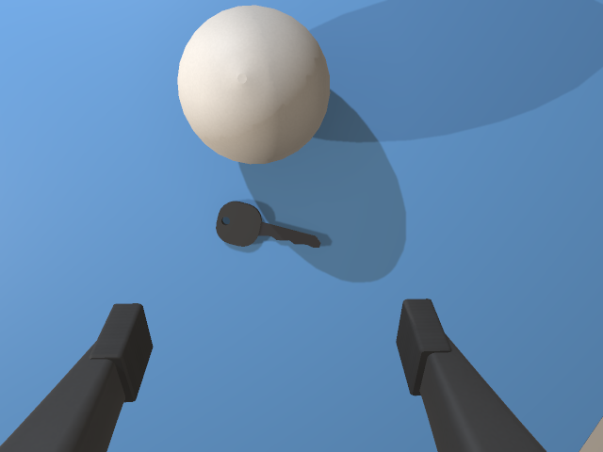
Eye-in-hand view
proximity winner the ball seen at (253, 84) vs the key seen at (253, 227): the ball
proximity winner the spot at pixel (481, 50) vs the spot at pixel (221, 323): the spot at pixel (481, 50)
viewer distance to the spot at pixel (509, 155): 7.7 in
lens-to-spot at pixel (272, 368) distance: 8.7 in
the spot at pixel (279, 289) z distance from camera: 8.4 in
